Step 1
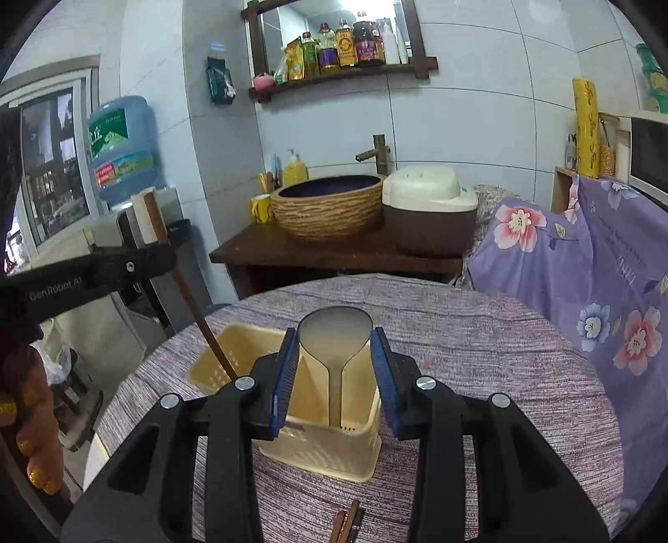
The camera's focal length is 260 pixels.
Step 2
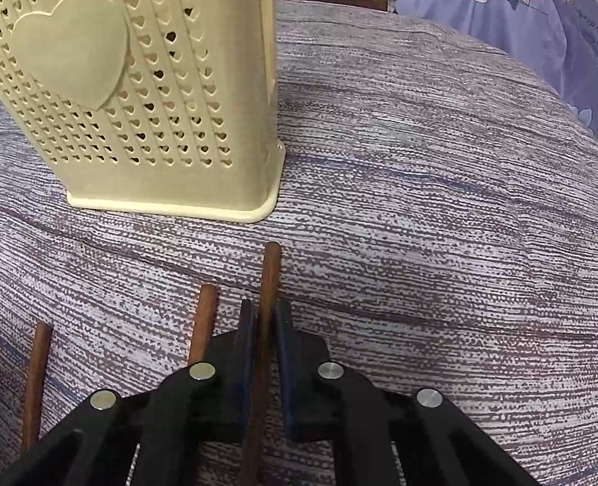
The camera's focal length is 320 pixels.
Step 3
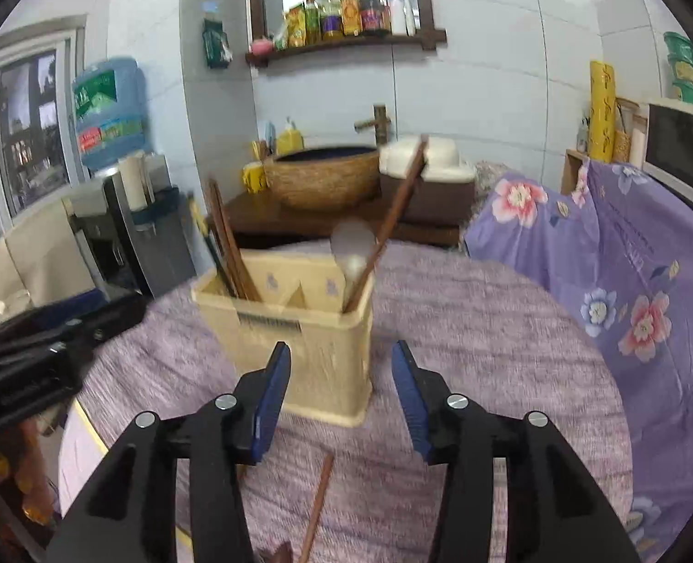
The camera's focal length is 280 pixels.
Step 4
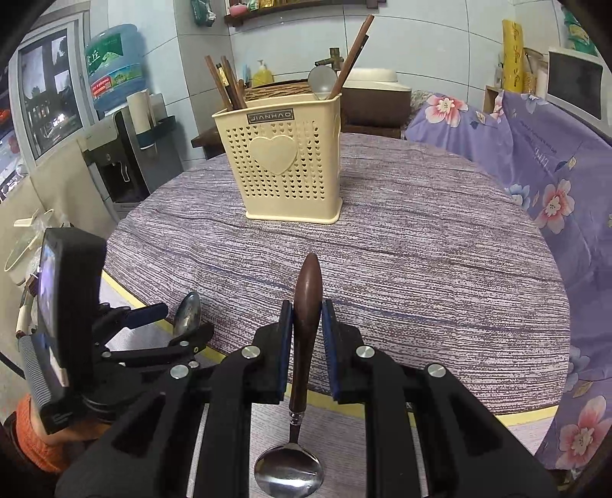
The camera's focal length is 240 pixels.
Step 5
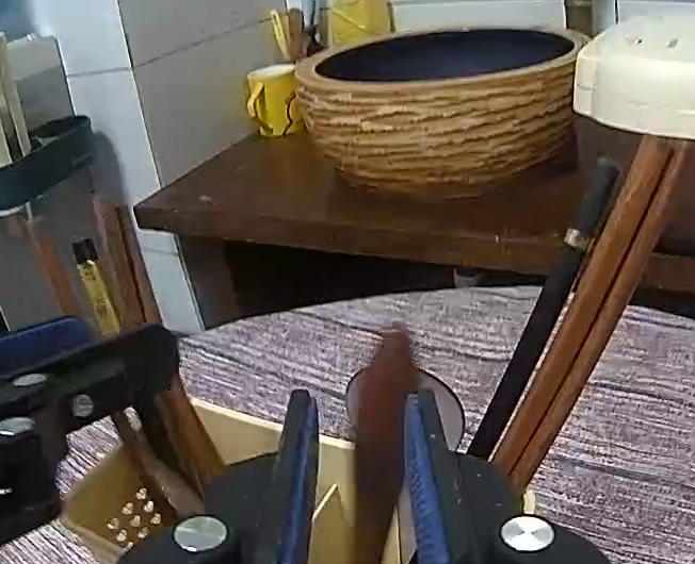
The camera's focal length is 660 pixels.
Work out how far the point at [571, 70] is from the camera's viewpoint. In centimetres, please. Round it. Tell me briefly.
66 cm or so.

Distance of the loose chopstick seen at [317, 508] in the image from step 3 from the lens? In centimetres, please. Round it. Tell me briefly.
Somewhere near 19 cm.

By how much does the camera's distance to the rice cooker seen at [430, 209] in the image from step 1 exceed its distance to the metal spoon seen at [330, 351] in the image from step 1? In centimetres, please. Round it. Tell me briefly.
Something like 38 cm.

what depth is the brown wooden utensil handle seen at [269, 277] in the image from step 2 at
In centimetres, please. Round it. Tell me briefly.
Maybe 14 cm.

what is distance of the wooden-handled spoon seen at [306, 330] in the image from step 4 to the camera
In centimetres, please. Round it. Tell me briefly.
Roughly 12 cm from the viewpoint.

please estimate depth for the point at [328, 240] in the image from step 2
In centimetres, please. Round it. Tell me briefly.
Roughly 15 cm from the viewpoint.

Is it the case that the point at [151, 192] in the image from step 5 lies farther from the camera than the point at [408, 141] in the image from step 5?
Yes.

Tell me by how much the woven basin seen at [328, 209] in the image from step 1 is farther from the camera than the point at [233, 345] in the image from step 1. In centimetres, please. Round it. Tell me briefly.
45 cm more distance.

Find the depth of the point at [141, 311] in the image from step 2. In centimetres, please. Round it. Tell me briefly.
Roughly 13 cm from the viewpoint.

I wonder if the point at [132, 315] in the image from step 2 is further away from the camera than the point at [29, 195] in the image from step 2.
No.

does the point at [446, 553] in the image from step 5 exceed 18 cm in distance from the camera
No.

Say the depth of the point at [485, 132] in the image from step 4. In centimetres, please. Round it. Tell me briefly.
Roughly 50 cm.

